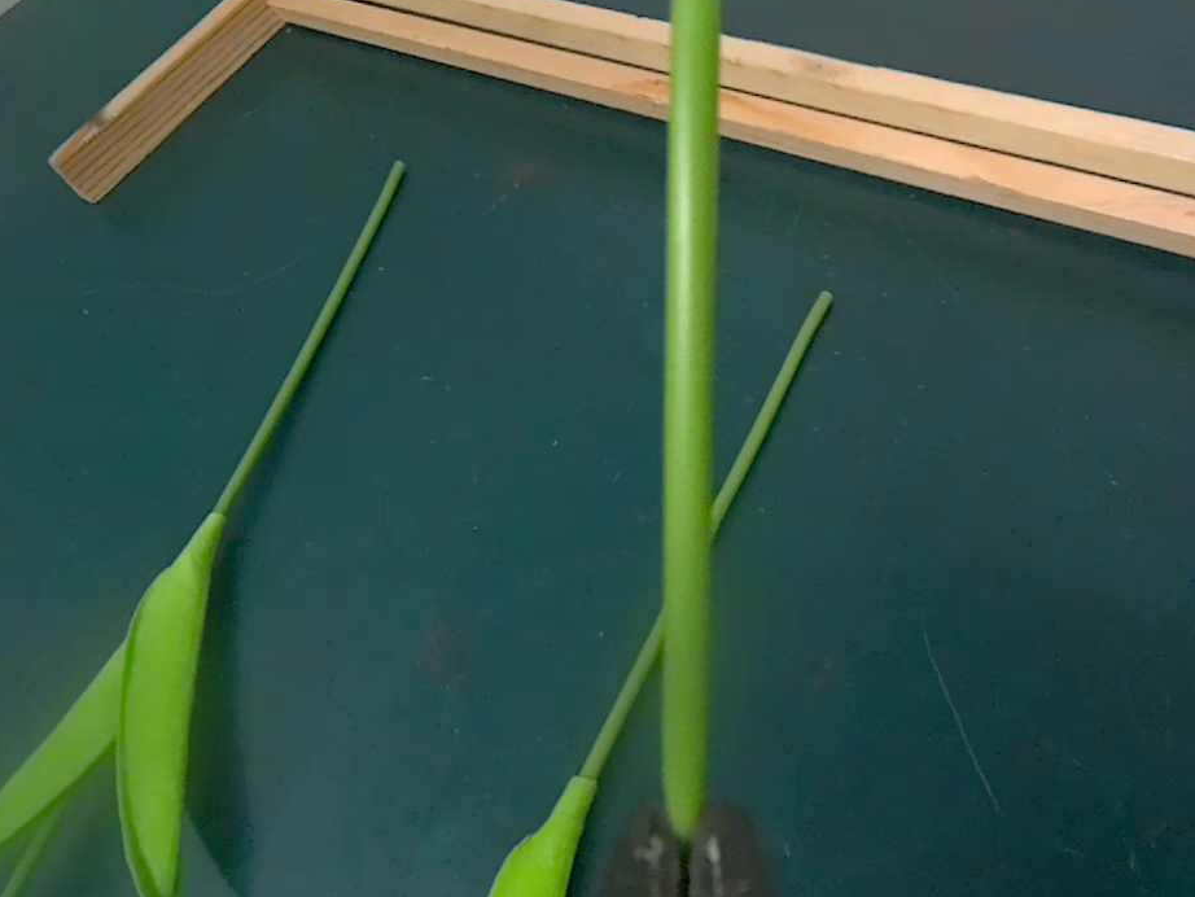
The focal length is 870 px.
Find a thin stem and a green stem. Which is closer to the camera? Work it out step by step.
Thin stem: pixel (694, 577), depth ~ 9.0 cm
Green stem: pixel (348, 275), depth ~ 35.5 cm
Compare the depths: 9.0 < 35.5
Closer: thin stem
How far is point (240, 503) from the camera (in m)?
0.305
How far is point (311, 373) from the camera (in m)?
0.333
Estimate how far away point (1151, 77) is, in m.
0.345
